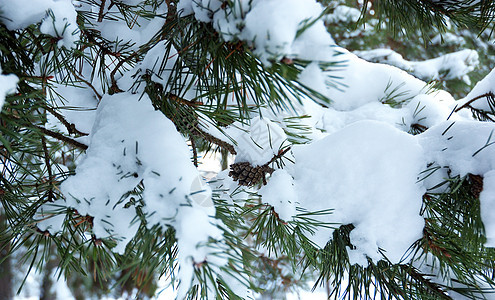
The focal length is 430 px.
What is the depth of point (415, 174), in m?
0.395
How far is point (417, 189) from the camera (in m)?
0.393
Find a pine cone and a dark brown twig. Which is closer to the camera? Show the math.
Pine cone: pixel (249, 173), depth ≈ 44.5 cm
Dark brown twig: pixel (48, 169), depth ≈ 39.7 cm
Compare the depths: 39.7 < 44.5
Closer to the camera: dark brown twig
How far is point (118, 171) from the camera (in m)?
0.344
